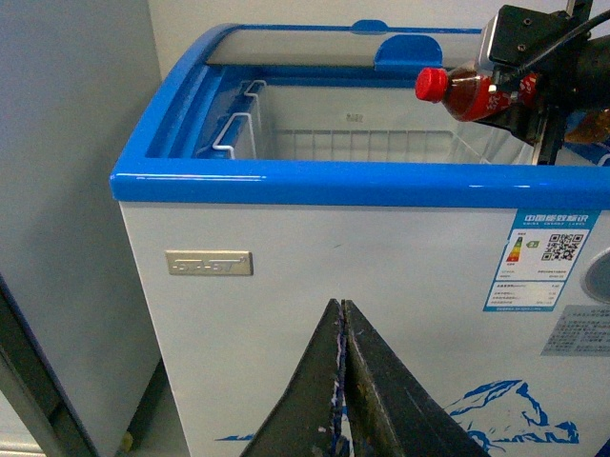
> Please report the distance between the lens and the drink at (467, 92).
~30.5cm
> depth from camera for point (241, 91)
~54.5cm
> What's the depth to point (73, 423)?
~54.8cm
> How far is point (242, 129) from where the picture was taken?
~46.6cm
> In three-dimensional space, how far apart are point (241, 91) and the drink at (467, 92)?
~34.0cm
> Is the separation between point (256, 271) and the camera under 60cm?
Yes
